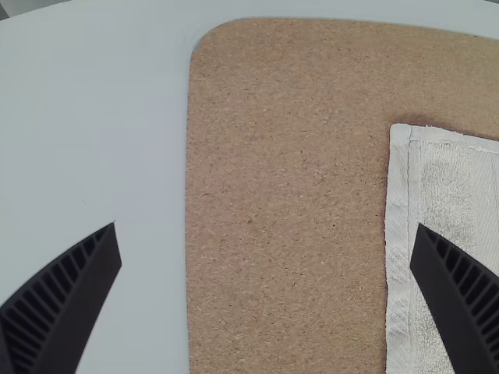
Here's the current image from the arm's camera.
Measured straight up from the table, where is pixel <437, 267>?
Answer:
About 124 mm
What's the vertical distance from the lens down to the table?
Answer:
About 238 mm
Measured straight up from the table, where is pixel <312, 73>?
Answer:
About 0 mm
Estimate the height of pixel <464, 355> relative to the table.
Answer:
About 141 mm
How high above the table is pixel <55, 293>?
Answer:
About 138 mm
